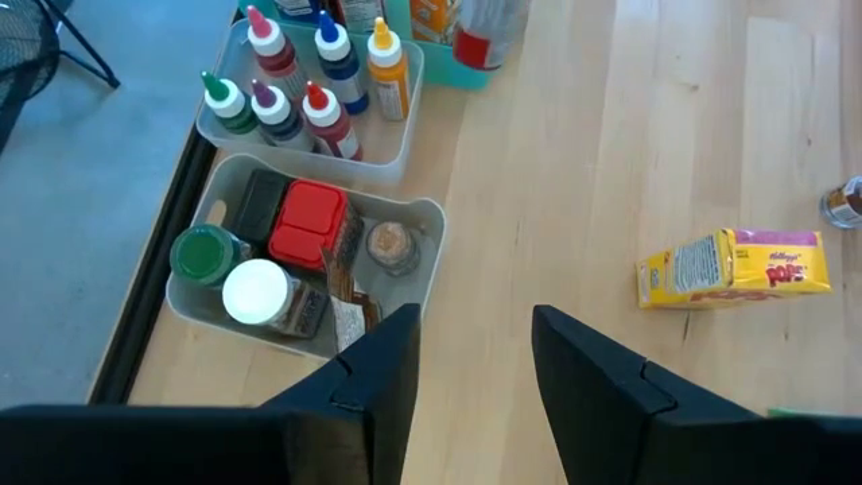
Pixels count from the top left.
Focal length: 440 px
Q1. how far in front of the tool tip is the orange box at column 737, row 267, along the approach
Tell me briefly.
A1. 16.2 cm from the fingertips.

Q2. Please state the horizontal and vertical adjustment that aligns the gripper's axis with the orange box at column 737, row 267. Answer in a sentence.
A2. Go 18.5 cm to the right and 5.2 cm down.

